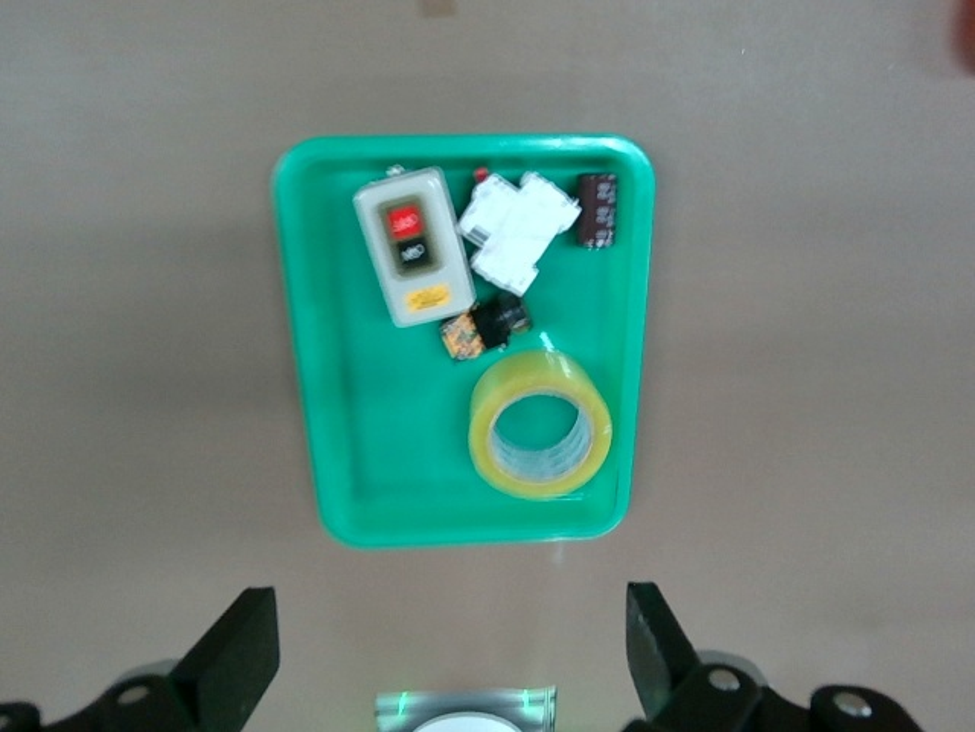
> Suppose you set the green tray at x=384, y=392 and the tape one over the other. Which one could fully conceal the other beneath it, the tape or the green tray at x=384, y=392?
The green tray.
> If a label said the green tray at x=384, y=392 is shorter than the tape, would the label be inaccurate?
Yes.
